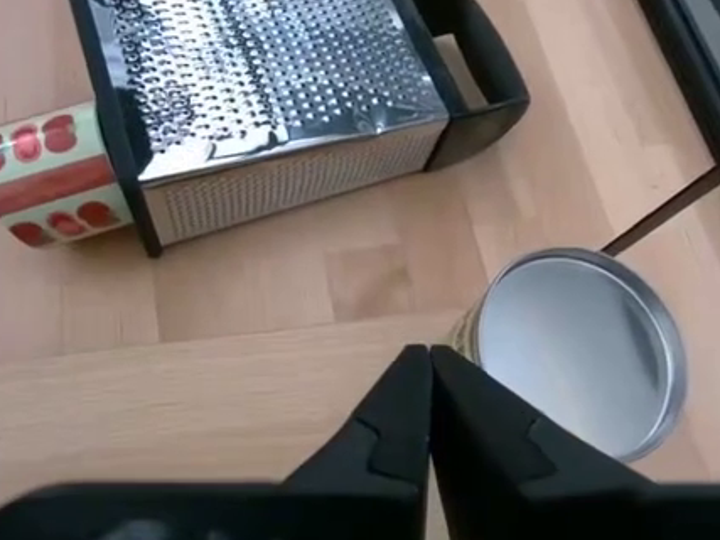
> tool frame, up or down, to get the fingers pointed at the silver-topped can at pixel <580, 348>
down
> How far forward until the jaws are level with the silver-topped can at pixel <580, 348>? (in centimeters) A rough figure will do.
5
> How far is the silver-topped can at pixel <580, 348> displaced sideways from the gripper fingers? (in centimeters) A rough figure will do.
5 to the right
